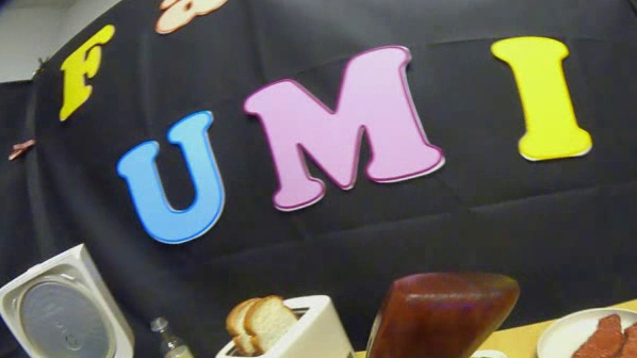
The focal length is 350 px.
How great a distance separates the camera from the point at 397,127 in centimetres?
63.2

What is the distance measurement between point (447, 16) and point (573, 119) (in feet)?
1.118

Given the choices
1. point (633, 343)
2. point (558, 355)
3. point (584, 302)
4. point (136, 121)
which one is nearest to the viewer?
point (633, 343)

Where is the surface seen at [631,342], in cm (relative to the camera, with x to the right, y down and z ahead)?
(41.7, 22.2, 25.9)

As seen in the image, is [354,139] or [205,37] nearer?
[354,139]

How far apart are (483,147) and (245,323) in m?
0.526

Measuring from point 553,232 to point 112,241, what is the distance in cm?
106.9

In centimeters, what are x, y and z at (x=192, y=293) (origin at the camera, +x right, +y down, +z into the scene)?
(-34.5, 31.2, 81.0)

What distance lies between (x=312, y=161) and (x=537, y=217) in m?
0.461

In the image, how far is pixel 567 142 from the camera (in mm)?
526

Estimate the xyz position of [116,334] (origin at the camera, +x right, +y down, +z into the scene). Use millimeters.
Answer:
(-363, 255, 448)

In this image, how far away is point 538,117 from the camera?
1.785 ft

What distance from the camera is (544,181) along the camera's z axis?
1.782 feet

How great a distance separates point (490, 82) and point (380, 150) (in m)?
0.263

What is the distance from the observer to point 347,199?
0.670m

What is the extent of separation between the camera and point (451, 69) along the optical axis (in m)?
0.594

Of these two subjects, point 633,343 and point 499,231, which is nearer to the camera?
point 633,343

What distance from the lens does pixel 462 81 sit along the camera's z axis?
588 mm

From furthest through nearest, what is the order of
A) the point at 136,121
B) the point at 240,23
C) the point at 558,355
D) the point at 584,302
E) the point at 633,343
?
1. the point at 136,121
2. the point at 240,23
3. the point at 584,302
4. the point at 558,355
5. the point at 633,343

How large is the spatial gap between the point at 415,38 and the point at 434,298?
67.2 centimetres

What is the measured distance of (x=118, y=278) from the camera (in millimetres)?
803

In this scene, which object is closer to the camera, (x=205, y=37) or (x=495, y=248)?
(x=495, y=248)

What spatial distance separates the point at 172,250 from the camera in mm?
815
